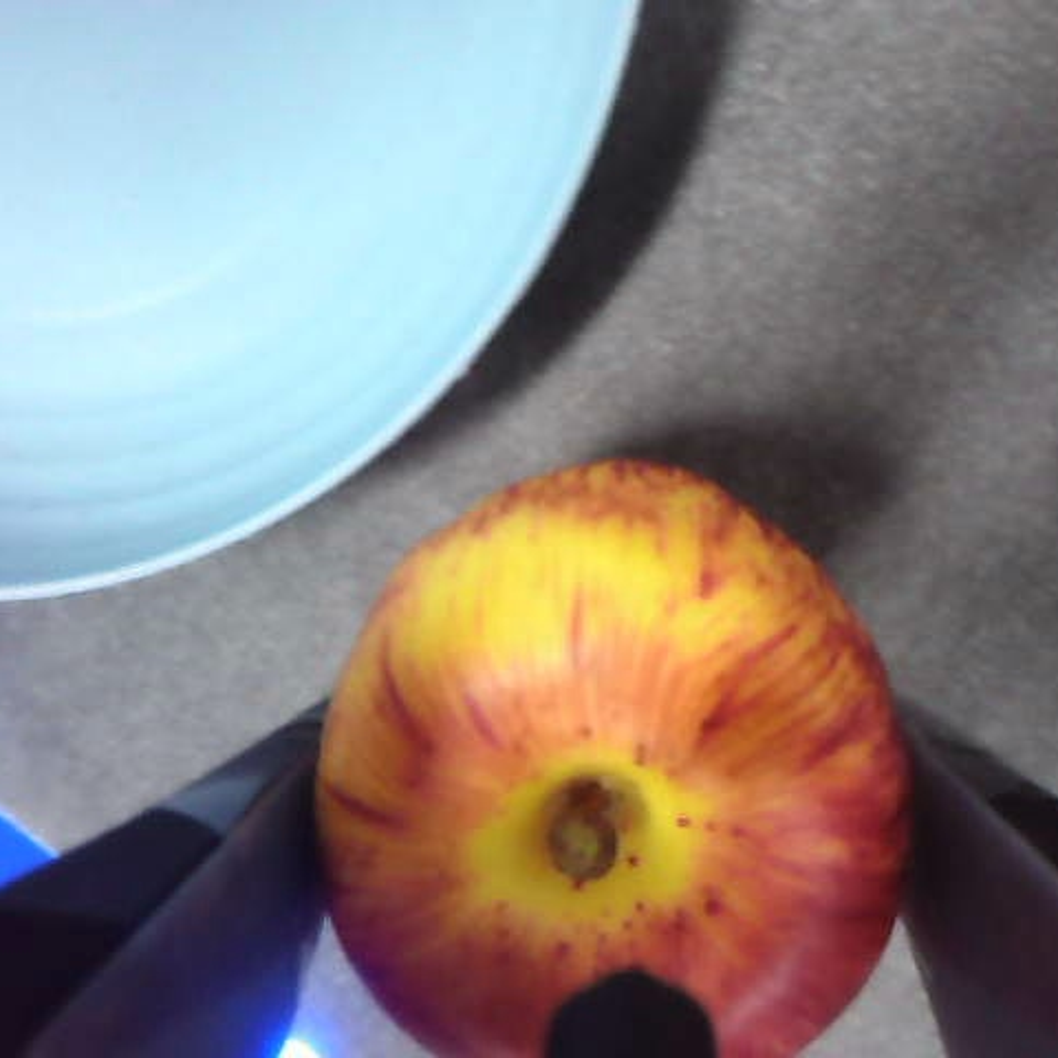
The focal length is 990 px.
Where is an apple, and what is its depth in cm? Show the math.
Pixel: (613, 750)
Edge pixels: (320, 758), (907, 758)
Size in pixels = 907 − 320 = 587 px
True size ≈ 5.9 cm
Depth = focal length × true size ÷ size in pixels = 990 × 5.9 ÷ 587 = 10.0 cm
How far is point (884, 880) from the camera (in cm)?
9.6
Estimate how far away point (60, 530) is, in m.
0.149
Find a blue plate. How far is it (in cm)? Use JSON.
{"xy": [217, 236], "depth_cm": 15.9}
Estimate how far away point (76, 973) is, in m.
0.066
